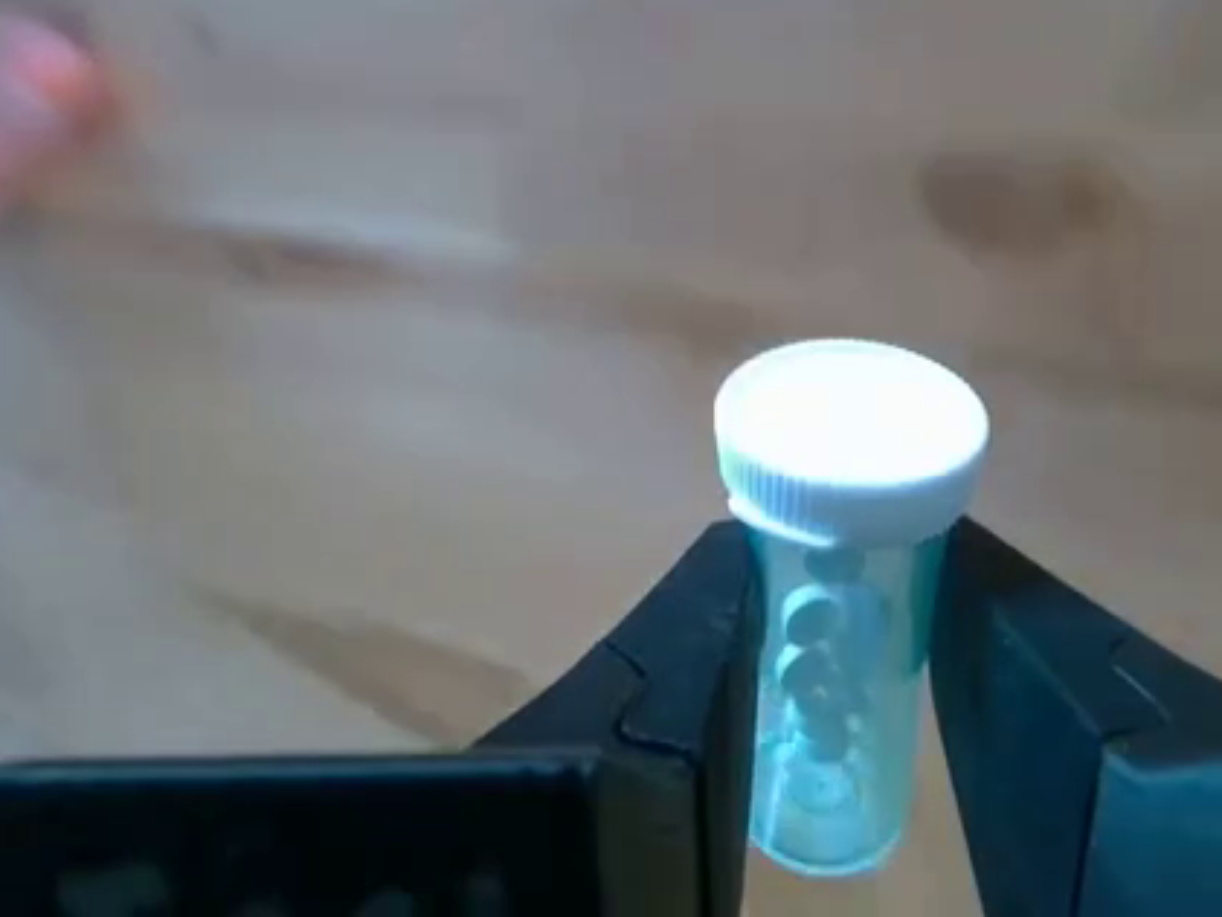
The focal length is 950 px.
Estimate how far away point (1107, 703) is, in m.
0.065
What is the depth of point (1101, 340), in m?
0.162
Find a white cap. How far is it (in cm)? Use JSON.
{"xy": [849, 422], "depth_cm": 10.0}
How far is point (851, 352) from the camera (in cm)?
11.2
